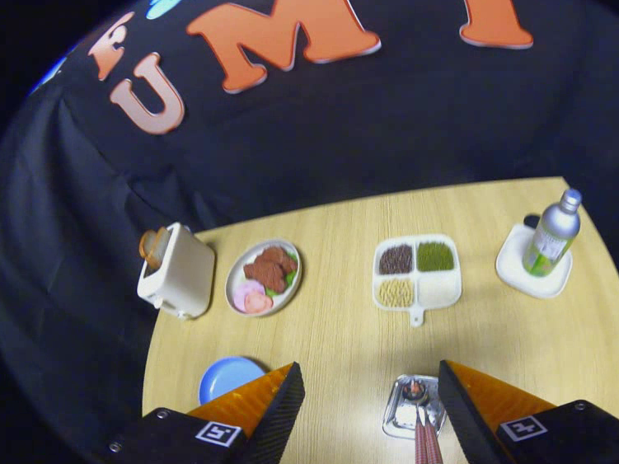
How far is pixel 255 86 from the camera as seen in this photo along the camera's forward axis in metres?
0.49

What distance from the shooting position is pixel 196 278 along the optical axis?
0.65 metres

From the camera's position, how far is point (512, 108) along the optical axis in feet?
1.20

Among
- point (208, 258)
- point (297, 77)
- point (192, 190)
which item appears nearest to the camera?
point (297, 77)

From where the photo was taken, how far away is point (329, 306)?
0.50 metres

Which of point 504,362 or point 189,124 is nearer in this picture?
point 504,362

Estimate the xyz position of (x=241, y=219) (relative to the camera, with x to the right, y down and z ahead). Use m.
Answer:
(-0.244, -0.053, 0.938)

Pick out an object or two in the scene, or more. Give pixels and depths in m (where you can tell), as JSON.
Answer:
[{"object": "small shiny metal plate", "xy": [403, 414], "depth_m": 0.275}, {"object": "blue dish", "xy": [228, 375], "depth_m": 0.467}, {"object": "wooden table", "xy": [345, 339], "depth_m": 0.431}, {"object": "white toaster", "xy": [176, 274], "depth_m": 0.584}, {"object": "metal bottle", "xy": [553, 232], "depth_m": 0.245}, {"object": "spoon", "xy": [429, 445]}]

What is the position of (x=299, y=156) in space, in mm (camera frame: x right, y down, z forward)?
(-30, -211, 638)

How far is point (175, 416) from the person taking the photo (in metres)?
0.07

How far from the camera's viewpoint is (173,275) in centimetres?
56.9

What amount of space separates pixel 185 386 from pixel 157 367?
0.535 ft

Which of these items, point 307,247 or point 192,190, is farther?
point 192,190

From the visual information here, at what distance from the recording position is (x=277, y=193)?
2.559 ft

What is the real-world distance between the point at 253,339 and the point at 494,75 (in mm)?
762

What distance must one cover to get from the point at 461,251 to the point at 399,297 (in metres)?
0.16

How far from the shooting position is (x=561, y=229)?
233 mm

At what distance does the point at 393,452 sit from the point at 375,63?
2.450ft
